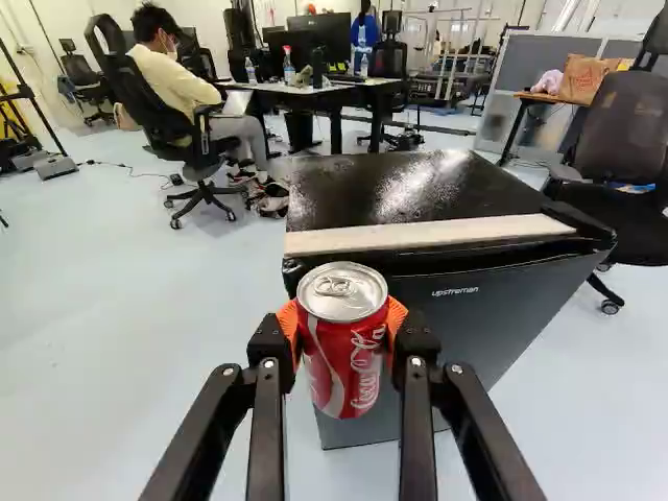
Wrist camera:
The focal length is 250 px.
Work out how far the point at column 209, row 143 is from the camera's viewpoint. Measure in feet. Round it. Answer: ~5 feet.
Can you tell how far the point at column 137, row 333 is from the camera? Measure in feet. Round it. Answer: ~4 feet.
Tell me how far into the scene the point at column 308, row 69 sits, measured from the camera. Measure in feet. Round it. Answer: ~6 feet.
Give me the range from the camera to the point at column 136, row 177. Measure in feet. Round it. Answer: ~9 feet.
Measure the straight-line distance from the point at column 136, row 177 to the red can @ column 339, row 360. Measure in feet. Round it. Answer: ~11 feet.
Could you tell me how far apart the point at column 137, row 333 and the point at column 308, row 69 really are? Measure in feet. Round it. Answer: ~6 feet.
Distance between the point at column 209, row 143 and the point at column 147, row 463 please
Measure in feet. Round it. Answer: ~5 feet.
